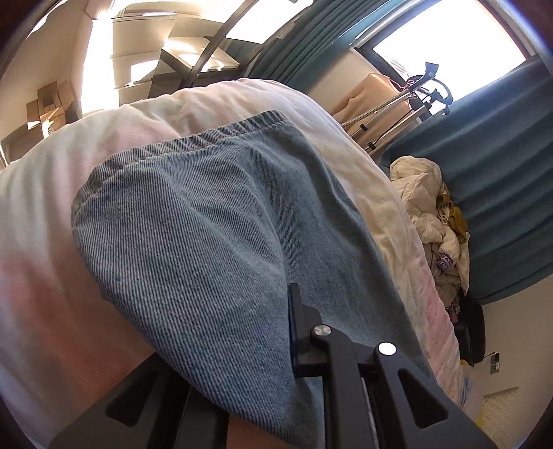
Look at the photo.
Operator: Figure out whether the point at [196, 103] or the point at [156, 211] is nearer the camera.
Robot: the point at [156, 211]
Operator: At what distance from the camera does the point at [364, 175] appear? Round it.
Robot: 32 cm
Operator: What distance is the point at [234, 166] from the camera at? Round it.
Robot: 13 cm
Operator: Looking at this photo, would you say the point at [282, 64] is nearer to the camera than the point at [185, 221]?
Robot: no
Operator: The point at [156, 211] from the point at [234, 166], distance? Round it.
Robot: 7 cm
Operator: Guess how far the point at [155, 78] is from the lens. Round it.
Robot: 68 cm
Operator: How much distance lies between the point at [196, 103] and the point at [185, 221], point to point? Round it.
Robot: 19 cm
